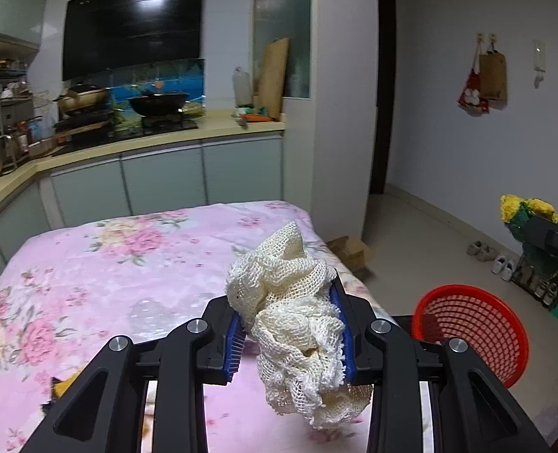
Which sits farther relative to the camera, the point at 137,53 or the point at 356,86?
the point at 137,53

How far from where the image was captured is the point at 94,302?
30.2cm

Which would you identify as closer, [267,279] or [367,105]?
[267,279]

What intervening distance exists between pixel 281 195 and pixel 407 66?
169.6 cm

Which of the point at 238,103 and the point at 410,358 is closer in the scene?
the point at 410,358

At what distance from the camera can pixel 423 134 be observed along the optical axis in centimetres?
188.9

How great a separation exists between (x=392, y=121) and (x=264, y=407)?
2.501 metres

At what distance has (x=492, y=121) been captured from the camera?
4.164 feet

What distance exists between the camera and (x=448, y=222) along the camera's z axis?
1.859 m

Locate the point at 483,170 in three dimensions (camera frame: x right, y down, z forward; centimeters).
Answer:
(149.0, -39.0, 146.3)

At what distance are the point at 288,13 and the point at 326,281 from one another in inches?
49.51

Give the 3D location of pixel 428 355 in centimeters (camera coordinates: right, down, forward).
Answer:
(4.6, 4.1, 6.6)

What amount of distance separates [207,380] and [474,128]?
6.950 ft

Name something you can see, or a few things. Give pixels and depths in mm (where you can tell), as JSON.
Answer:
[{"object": "black wok", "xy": [158, 103], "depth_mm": 1038}, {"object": "crumpled cream mesh rag", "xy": [295, 327]}, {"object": "black range hood", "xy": [132, 30], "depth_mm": 975}, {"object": "pink floral cloth", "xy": [86, 271], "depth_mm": 352}]

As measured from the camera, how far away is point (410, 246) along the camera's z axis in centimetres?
163.5

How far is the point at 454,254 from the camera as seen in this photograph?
1.512 metres

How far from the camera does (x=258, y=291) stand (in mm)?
88

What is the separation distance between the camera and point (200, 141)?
3.451ft
